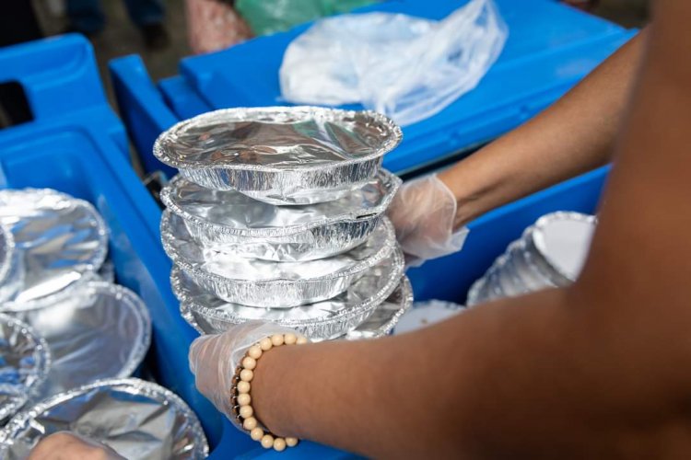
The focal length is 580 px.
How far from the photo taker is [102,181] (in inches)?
39.9

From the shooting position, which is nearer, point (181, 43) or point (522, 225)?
point (522, 225)

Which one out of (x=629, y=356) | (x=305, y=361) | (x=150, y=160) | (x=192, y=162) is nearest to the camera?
(x=629, y=356)

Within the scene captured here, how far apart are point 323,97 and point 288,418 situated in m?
0.72

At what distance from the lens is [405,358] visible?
0.39 m

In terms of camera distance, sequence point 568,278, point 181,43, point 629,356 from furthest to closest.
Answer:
1. point 181,43
2. point 568,278
3. point 629,356

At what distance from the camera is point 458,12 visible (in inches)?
45.5

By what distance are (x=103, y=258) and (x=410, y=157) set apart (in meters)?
0.55

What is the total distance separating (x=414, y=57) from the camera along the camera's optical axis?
1125 millimetres

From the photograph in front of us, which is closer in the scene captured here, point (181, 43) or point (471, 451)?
point (471, 451)

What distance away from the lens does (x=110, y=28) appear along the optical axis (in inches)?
122

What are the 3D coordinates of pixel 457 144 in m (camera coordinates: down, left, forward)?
(-0.16, -0.21, 1.08)

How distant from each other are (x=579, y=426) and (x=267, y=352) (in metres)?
0.29

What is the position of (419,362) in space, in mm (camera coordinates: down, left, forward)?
(87, -48, 379)

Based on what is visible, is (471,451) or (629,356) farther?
(471,451)

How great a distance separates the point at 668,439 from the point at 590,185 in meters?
0.90

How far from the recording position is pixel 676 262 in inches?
10.5

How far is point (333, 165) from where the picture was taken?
0.59m

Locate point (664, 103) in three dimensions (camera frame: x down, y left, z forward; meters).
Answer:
(-0.06, -0.14, 0.26)

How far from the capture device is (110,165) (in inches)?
40.4

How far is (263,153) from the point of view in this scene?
2.07 ft

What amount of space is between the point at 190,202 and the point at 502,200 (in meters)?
0.45

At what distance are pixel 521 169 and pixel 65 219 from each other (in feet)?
2.49
